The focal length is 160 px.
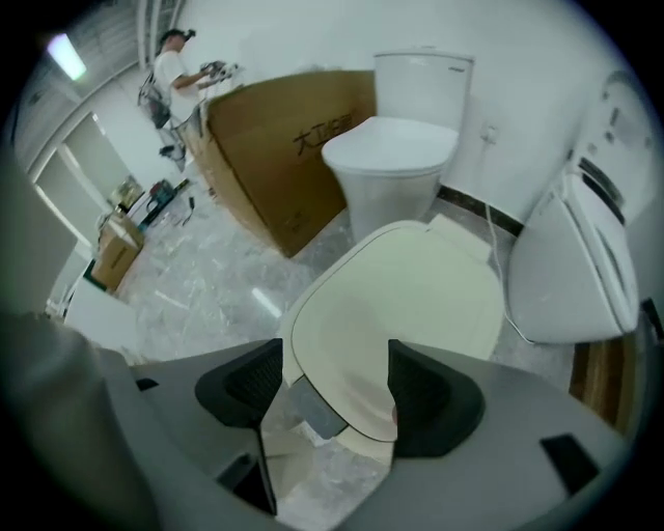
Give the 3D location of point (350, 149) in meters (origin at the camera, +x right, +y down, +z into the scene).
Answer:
(0.048, -0.302, 0.357)

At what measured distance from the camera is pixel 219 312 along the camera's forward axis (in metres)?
0.637

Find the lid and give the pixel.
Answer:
(405, 300)

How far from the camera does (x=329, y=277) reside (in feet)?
0.622

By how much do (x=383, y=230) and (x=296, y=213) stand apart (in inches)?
18.96

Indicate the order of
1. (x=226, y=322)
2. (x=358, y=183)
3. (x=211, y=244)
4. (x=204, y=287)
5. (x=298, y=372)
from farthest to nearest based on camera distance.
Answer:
(x=211, y=244), (x=204, y=287), (x=226, y=322), (x=358, y=183), (x=298, y=372)

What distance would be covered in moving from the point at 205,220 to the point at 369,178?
1.462 meters

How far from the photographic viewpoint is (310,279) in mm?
660

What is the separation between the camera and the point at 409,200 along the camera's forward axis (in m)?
0.367

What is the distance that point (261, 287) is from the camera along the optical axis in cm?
67.3

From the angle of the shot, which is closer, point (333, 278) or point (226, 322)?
point (333, 278)

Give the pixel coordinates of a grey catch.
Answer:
(311, 410)

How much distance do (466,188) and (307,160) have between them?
2.662 ft

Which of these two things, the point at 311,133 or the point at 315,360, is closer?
the point at 315,360

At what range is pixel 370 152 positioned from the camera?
330 mm

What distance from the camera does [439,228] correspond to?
20.3 centimetres

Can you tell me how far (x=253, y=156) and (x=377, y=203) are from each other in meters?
0.377

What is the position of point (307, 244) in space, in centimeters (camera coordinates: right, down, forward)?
(-12.0, -10.1, 76.3)

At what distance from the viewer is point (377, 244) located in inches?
8.05
